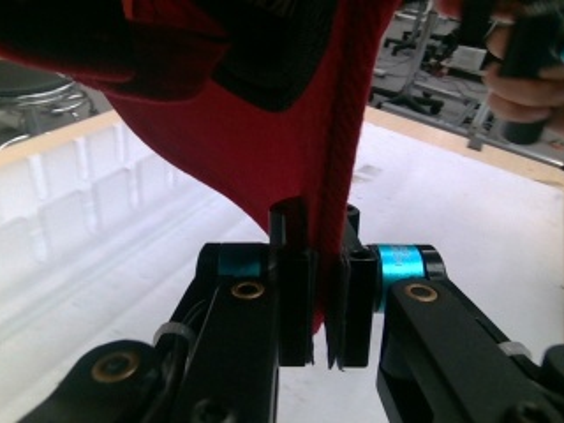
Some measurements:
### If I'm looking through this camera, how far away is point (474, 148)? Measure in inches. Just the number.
22

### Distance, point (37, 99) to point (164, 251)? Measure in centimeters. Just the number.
102

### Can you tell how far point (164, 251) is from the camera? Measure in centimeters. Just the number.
31

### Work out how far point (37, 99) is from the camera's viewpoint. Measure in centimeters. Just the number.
106

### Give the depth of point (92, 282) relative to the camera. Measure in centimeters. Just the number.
27

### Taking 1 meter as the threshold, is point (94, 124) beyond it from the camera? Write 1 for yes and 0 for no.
0

